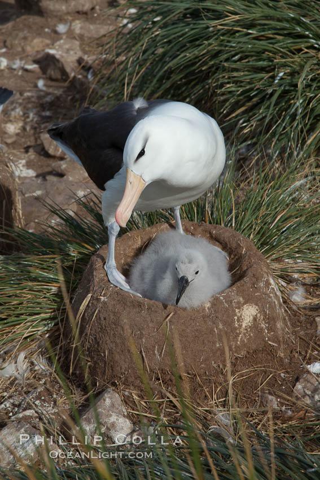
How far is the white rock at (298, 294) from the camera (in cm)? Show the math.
Edge pixels: (299, 285), (299, 304)
Physical span ≈ 14.6 cm
Apparent span = 304 − 285 = 19 px
Focal length ≈ 480 px
Distance = focal length × physical span ÷ apparent span = 480 × 14.6 ÷ 19 = 368.8 cm
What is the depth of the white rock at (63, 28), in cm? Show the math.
Edge pixels: (55, 28), (68, 28)
Physical span ≈ 25.7 cm
Apparent span = 68 − 55 = 13 px
Distance = focal length × physical span ÷ apparent span = 480 × 25.7 ÷ 13 = 948.9 cm
